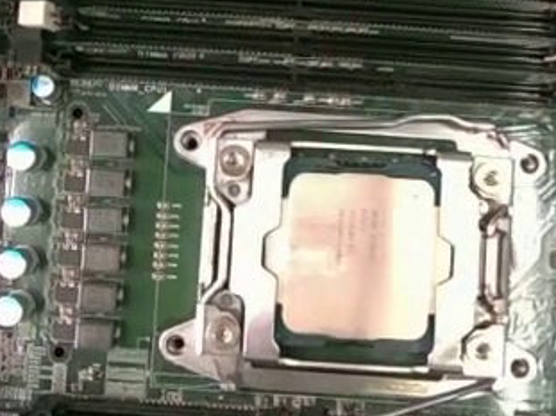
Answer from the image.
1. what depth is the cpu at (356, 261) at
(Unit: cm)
Somewhere near 19.0 cm.
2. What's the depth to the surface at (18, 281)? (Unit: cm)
Depth: 19.3 cm.
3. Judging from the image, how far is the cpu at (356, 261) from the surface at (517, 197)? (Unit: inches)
Around 2.0 in, point to point.
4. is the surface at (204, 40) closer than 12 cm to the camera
No
